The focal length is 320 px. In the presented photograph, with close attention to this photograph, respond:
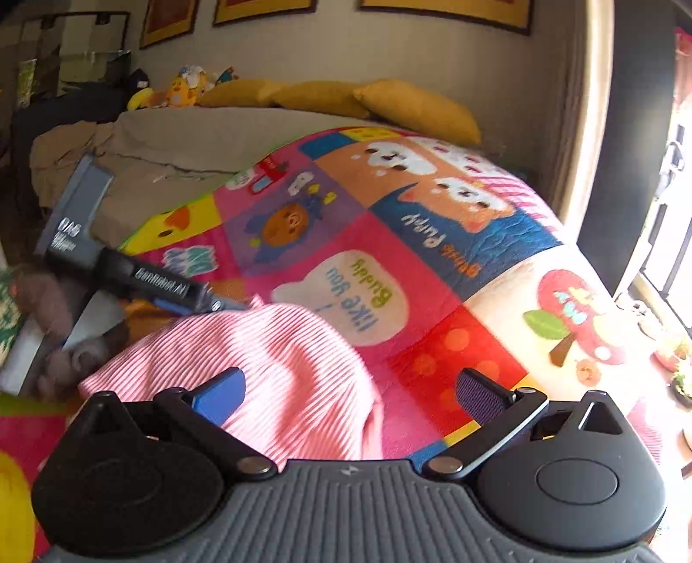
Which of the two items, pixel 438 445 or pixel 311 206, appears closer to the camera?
pixel 438 445

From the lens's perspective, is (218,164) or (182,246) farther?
(218,164)

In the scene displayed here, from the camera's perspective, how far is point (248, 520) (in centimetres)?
4.0

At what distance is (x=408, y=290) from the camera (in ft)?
1.114

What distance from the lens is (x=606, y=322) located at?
25.2cm

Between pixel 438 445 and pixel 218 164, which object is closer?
pixel 438 445

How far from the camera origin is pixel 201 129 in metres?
1.279

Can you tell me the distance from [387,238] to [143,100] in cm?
208.7

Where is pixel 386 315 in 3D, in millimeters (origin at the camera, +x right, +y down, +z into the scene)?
(43, 35, 336)

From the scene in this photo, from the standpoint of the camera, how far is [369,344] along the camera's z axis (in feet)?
1.038

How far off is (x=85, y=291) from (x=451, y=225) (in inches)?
14.80

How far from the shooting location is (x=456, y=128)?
2.718ft

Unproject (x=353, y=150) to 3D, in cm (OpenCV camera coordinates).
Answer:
(1.3, -23.1, 53.7)

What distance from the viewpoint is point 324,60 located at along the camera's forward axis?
111.8 cm

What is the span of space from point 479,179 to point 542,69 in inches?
31.85

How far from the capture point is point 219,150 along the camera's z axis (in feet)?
4.058

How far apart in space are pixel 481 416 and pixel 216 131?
147.9cm

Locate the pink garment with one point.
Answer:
[276, 365]
